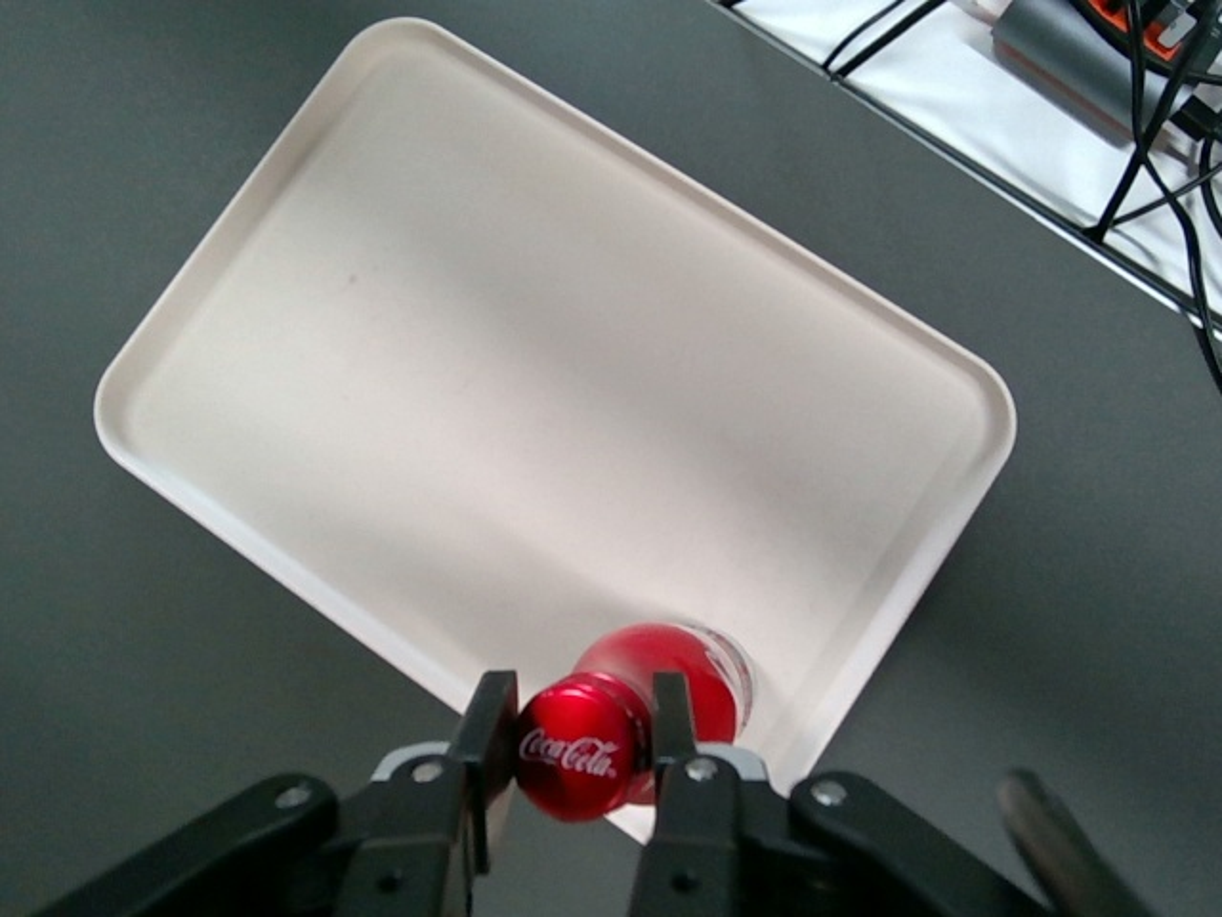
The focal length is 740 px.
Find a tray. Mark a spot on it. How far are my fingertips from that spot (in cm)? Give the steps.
Where the fingertips would meet: at (573, 712), depth ≈ 15.5 cm
Tray: at (535, 363), depth ≈ 35.7 cm
Forward = object depth − fingertip depth = 35.7 − 15.5 = 20.2 cm
Right of the fingertips ≈ -3.1 cm
Down from the fingertips ≈ -10.0 cm
Total distance = √(forward² + right² + down²) = √(20.2² + (-3.1)² + (-10.0)²) = 22.8 cm
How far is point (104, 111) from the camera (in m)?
0.377
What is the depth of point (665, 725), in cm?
12.4
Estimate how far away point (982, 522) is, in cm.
34.5
